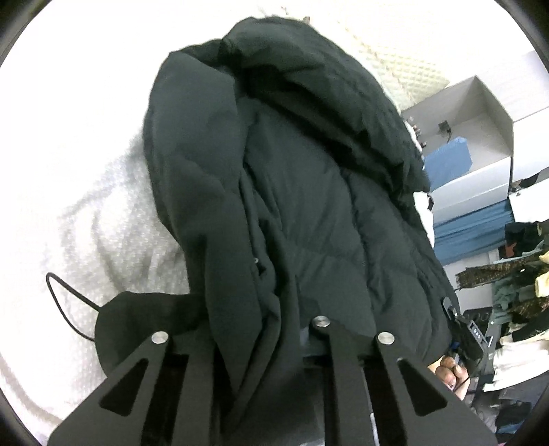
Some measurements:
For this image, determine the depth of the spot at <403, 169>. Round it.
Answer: 29 cm
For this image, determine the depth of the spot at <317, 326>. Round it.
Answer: 8 cm
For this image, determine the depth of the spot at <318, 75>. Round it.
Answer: 19 cm
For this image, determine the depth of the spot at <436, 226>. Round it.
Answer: 147 cm
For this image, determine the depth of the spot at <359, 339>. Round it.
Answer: 7 cm
